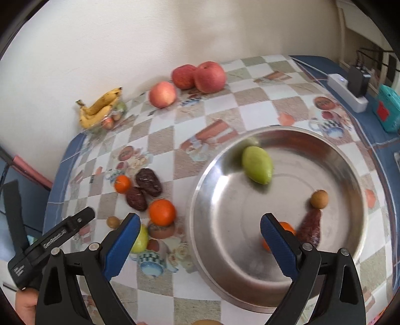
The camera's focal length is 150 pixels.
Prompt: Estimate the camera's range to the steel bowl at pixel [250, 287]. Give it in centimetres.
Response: I'd say 13.0 centimetres.

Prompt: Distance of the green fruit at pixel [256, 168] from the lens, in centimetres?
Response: Depth: 17.8 centimetres.

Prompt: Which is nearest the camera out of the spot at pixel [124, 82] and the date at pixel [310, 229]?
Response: The date at pixel [310, 229] is nearer the lens.

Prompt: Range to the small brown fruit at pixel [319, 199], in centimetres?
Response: Estimated at 13.8 centimetres.

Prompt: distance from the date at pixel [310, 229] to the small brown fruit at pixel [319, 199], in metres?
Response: 0.039 metres

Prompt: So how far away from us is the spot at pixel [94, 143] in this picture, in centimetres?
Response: About 45.2 centimetres.

